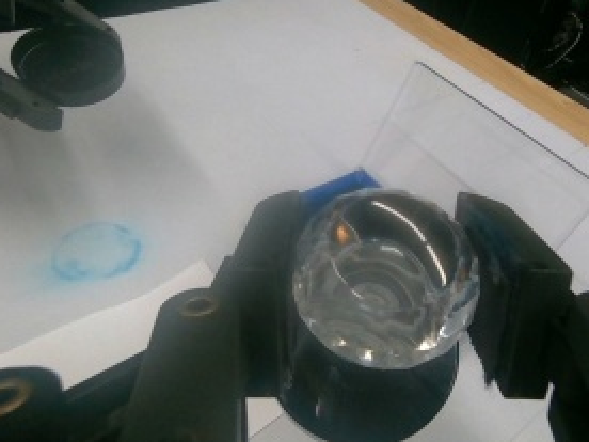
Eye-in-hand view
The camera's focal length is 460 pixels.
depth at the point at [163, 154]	0.350 m
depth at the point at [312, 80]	0.436 m
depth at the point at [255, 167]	0.346 m
